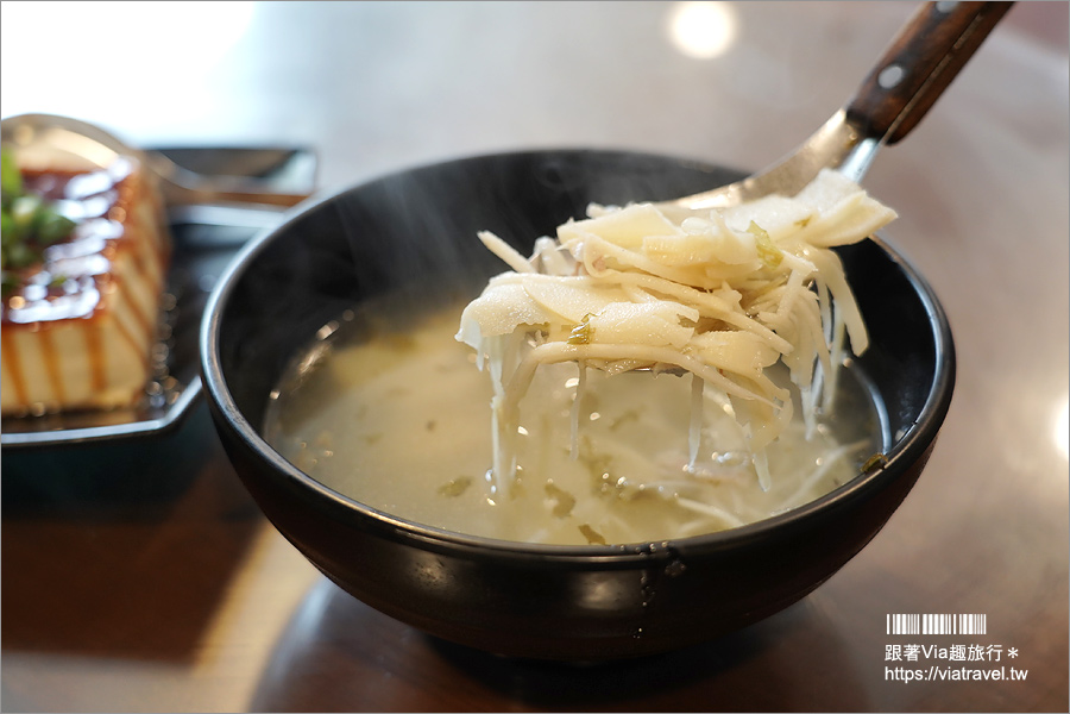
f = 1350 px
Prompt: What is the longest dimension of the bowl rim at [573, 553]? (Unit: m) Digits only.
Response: 0.145

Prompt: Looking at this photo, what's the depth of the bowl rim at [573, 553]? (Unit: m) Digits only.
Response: 0.251

